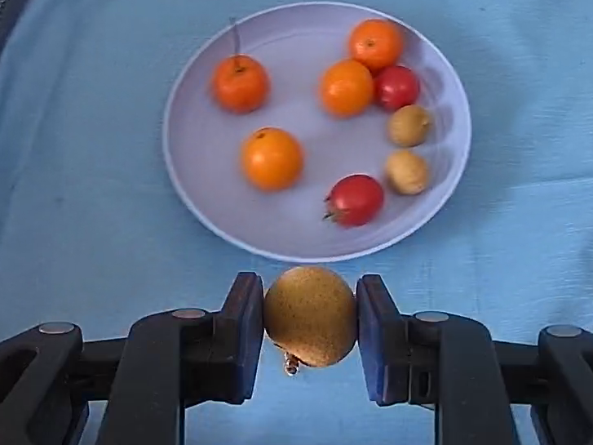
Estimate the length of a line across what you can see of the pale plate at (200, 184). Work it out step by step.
Actual size ≈ 19.2 cm
Edges: (162, 140), (471, 124)
Size in pixels = √((471 - 162)² + (140 - 124)²) = 309 px
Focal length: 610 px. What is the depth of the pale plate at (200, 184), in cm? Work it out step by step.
Distance from the camera = focal length × actual size / size in pixels = 610 × 19.2 / 309 = 37.9 cm
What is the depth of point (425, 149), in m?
0.375
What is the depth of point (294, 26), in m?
0.424
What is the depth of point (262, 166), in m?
0.351
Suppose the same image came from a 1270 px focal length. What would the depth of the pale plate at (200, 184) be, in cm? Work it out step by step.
Distance from the camera = focal length × actual size / size in pixels = 1270 × 19.2 / 309 = 78.9 cm
